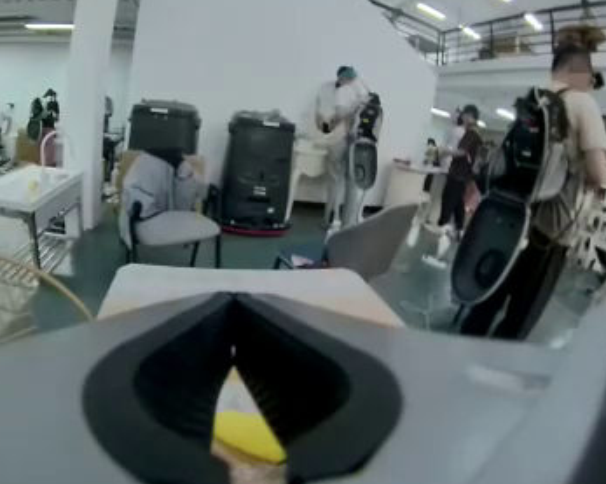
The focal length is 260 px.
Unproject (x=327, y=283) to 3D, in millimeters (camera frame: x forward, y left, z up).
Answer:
(729, -65, -110)

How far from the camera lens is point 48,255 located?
133.1 cm

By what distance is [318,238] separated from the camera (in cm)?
263.1

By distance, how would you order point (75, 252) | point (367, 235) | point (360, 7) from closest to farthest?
point (367, 235) → point (75, 252) → point (360, 7)

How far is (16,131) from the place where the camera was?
8.975ft

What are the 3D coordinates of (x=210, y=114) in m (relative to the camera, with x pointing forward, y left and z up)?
(2.418, 0.941, 1.330)

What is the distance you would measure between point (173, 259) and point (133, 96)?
180.3cm

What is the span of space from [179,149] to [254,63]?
142.7 centimetres

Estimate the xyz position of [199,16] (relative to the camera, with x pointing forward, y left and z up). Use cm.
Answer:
(188.8, 94.5, 228.1)

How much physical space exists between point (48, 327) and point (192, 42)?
9.057 ft

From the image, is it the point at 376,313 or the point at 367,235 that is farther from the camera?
the point at 367,235

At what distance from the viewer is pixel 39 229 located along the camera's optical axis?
98.4 centimetres

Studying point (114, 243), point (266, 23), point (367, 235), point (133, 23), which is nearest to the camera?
point (367, 235)

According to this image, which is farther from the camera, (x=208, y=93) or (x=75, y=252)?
(x=208, y=93)

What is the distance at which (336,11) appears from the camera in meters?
2.451

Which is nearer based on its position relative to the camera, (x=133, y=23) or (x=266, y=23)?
(x=266, y=23)

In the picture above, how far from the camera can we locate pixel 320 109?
2838 mm

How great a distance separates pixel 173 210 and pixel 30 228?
830mm

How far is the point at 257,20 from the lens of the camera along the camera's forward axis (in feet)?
7.042

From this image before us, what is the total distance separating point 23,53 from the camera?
6.962 feet

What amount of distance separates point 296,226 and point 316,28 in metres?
2.300

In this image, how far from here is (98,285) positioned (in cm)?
132.1

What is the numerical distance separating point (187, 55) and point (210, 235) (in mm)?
2111
